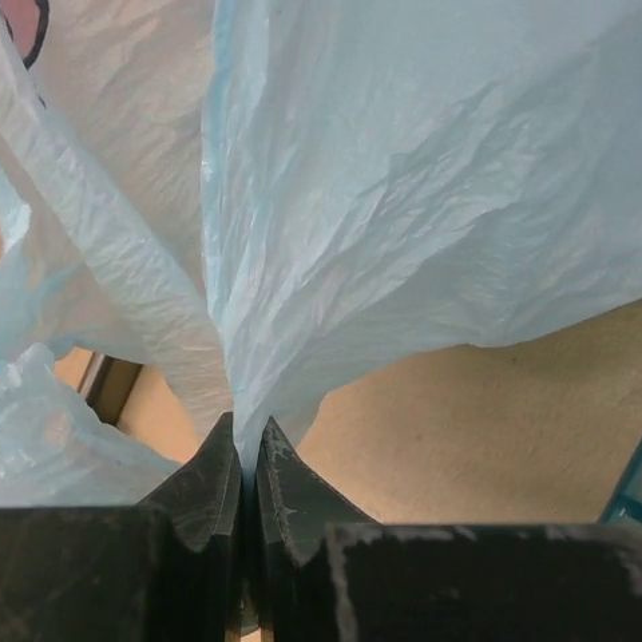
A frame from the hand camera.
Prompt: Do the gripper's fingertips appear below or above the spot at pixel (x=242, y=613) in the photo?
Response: The gripper's fingertips appear above the spot at pixel (x=242, y=613) in the photo.

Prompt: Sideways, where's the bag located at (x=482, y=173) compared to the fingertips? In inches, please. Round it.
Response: For the bag located at (x=482, y=173): 2 inches to the right.

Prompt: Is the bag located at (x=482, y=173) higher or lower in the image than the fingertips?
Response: In the image, the bag located at (x=482, y=173) appears higher than the fingertips.

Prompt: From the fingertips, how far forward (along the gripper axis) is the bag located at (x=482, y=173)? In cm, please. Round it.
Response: Estimated 3 centimetres.

